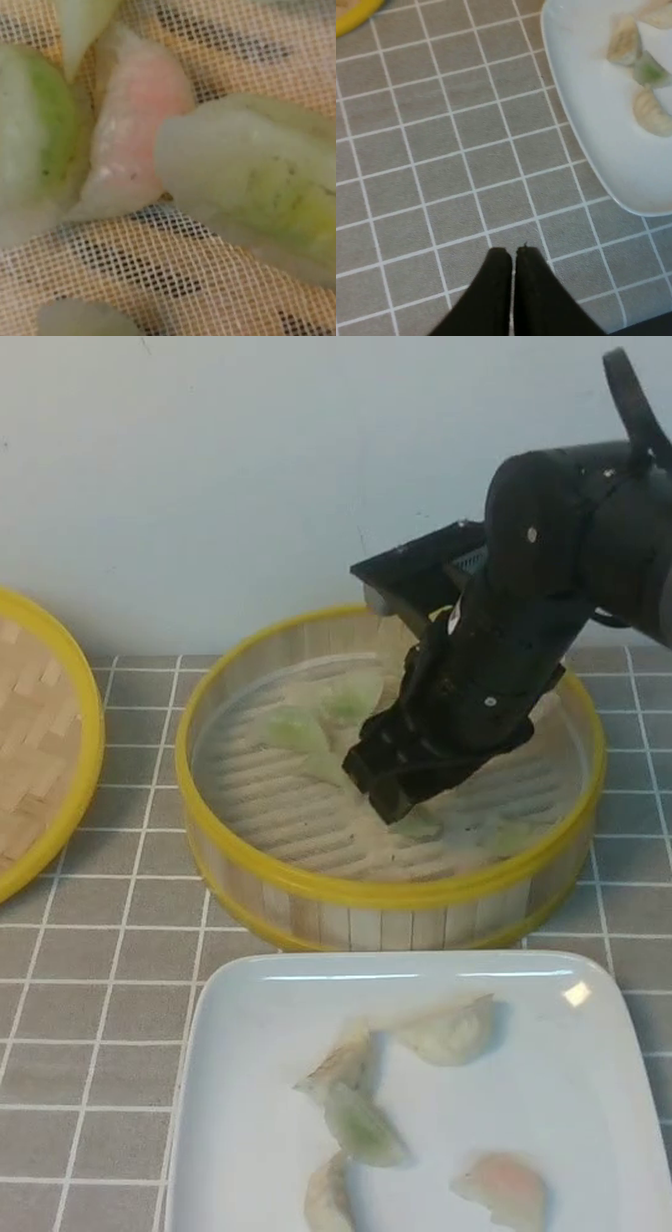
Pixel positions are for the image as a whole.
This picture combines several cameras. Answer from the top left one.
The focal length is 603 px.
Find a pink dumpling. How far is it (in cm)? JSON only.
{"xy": [137, 133], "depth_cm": 12.0}
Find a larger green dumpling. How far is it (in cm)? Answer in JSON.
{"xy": [305, 206], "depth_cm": 11.8}
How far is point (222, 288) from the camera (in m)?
0.132
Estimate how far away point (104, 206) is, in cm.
12.7
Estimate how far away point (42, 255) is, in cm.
13.6
